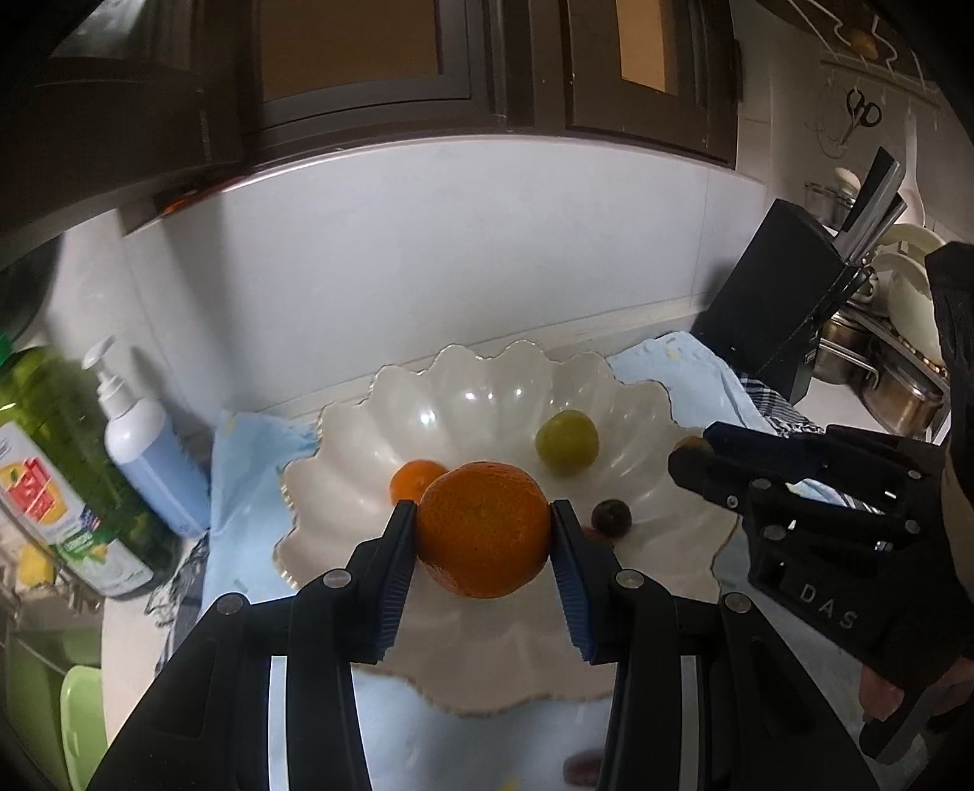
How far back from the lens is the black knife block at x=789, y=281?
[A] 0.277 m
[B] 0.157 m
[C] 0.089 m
[A]
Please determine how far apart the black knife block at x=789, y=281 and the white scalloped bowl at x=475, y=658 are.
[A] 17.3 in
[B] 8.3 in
[A]
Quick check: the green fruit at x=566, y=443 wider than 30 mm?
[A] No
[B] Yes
[B]
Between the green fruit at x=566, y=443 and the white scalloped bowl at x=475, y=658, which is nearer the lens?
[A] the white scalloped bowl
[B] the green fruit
[A]
